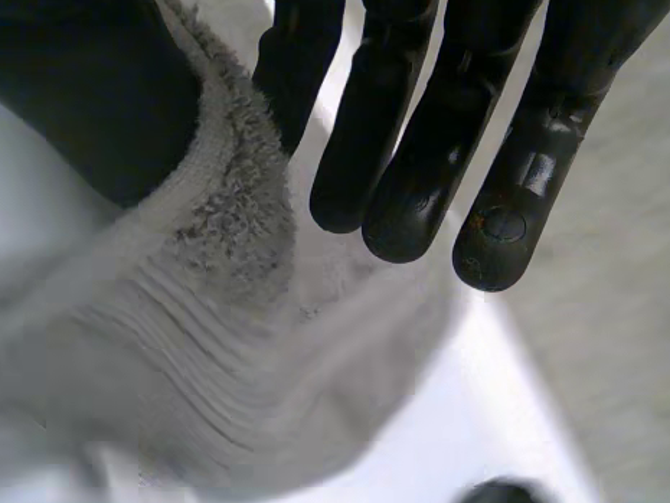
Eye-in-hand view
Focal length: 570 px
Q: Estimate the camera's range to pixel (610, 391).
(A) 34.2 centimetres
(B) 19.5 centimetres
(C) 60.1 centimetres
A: (C) 60.1 centimetres
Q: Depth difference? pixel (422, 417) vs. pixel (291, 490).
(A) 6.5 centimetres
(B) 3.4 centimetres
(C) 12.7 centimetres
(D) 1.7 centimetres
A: (C) 12.7 centimetres
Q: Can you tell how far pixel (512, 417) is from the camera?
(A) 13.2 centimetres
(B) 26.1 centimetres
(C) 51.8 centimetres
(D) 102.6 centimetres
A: (C) 51.8 centimetres
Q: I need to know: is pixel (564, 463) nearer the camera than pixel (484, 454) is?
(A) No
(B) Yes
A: (A) No
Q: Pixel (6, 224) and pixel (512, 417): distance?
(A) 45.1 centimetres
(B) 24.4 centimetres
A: (A) 45.1 centimetres
